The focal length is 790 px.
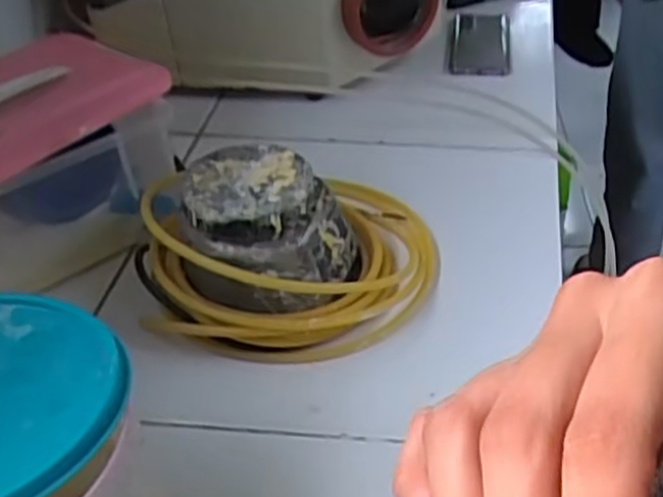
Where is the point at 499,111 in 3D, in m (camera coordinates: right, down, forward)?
(0.180, -0.146, 0.840)

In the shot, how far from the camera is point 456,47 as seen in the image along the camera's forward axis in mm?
1129

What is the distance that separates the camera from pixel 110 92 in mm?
752

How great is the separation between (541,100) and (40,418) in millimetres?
1094

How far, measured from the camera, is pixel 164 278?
0.637 meters

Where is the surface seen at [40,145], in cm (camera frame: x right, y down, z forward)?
(-23.1, -8.1, 67.1)

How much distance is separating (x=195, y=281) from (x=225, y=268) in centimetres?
6.8

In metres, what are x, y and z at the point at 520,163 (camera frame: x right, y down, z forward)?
(0.200, -0.089, 0.824)

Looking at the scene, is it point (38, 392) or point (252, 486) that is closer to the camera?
point (38, 392)

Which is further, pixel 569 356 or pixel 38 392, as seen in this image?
pixel 38 392

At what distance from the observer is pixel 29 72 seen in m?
0.744

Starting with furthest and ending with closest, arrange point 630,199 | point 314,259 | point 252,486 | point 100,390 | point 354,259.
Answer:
point 630,199 > point 354,259 > point 314,259 > point 252,486 > point 100,390

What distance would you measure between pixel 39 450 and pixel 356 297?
0.915ft

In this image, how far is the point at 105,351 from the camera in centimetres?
43.6

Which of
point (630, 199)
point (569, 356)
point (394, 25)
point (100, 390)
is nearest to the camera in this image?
point (569, 356)

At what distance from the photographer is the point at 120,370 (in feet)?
1.379

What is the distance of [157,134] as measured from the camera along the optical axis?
73.5cm

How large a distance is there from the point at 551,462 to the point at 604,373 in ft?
0.074

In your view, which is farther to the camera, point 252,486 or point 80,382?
point 252,486

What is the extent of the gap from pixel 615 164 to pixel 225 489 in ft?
3.664

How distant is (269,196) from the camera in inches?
24.39

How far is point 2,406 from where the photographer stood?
0.412 meters

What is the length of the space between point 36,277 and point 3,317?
25.2cm
